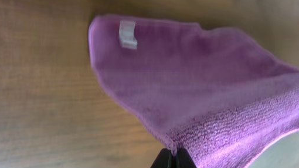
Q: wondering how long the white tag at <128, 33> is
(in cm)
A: 4 centimetres
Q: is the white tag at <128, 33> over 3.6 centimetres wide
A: no
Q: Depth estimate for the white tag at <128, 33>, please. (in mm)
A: 258 millimetres
